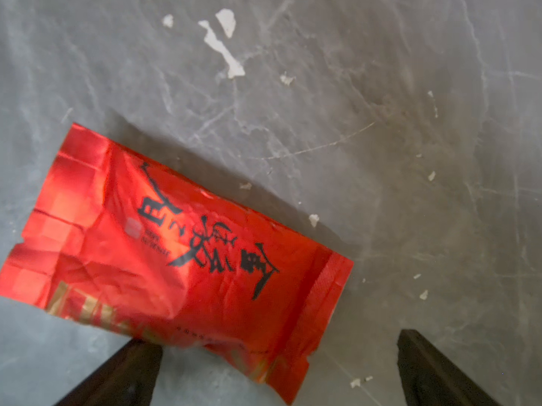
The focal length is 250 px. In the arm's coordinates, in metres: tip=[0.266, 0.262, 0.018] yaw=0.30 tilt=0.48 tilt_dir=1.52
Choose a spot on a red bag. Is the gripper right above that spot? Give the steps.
Red bag: pixel (143, 257)
Spot straight below the gripper: (276, 343)
Gap right in the picture ≈ -0.044 m
Gap up in the picture ≈ 0.034 m
Picture right, in the arm's axes = (cos(yaw), sin(yaw)) = (cos(0.30), sin(0.30)) = (0.955, 0.296)
Picture up, in the arm's axes = (-sin(yaw), cos(yaw)) = (-0.296, 0.955)
Move = gap right × picture right + gap up × picture up = -0.044 × (0.955, 0.296) + 0.034 × (-0.296, 0.955) = (-0.052, 0.019) m
Goal = tip + move = (0.266, 0.262) + (-0.052, 0.019) = (0.214, 0.281) m
Length of the move = √((-0.052)² + 0.019²) = 0.055 m
Lined up (within 0.02 m)? 0.055 ≥ 0.02, so no
